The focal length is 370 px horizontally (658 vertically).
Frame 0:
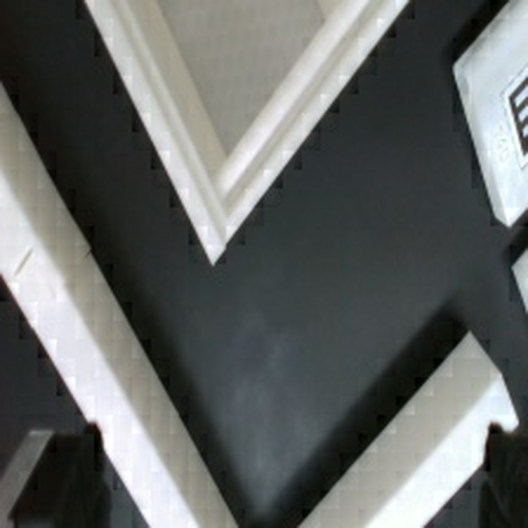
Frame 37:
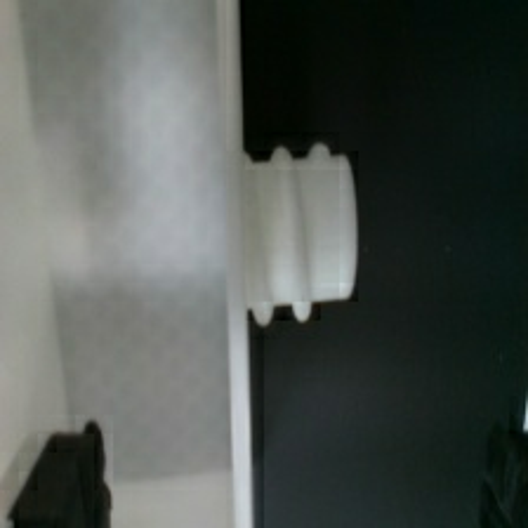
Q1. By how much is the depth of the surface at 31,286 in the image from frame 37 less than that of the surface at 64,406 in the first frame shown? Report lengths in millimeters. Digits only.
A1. 96

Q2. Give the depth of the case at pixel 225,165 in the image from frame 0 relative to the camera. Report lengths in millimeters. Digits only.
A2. 144

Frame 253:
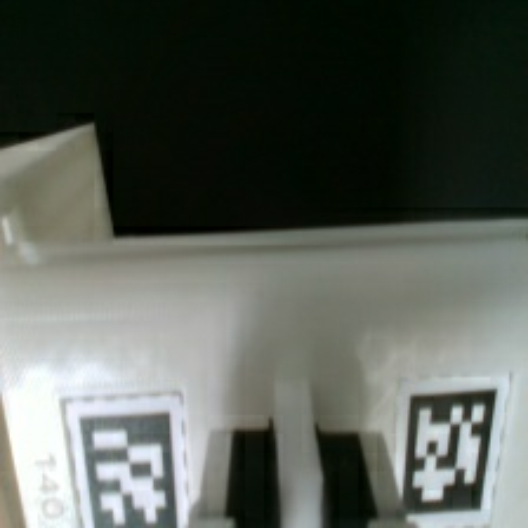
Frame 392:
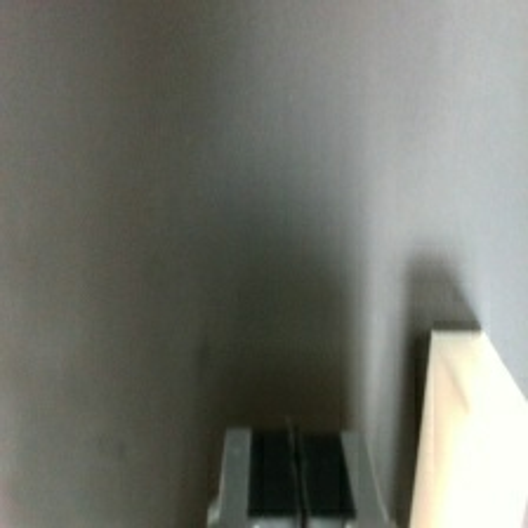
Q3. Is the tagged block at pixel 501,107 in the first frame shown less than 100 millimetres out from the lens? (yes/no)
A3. no

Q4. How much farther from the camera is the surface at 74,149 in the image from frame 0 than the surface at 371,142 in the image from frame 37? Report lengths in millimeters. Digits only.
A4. 72

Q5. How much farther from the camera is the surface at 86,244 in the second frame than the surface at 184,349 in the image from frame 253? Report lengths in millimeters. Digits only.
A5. 40

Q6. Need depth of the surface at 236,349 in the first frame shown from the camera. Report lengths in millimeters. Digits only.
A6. 212

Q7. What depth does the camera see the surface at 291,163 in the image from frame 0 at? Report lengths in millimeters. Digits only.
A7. 195

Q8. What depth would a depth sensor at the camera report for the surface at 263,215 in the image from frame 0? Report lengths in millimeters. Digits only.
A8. 199

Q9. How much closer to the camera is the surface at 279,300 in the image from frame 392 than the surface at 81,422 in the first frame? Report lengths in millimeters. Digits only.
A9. 77

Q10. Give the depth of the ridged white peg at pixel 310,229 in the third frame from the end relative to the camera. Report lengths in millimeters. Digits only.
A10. 86

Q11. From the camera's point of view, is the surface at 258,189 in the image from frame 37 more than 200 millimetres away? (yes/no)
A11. no

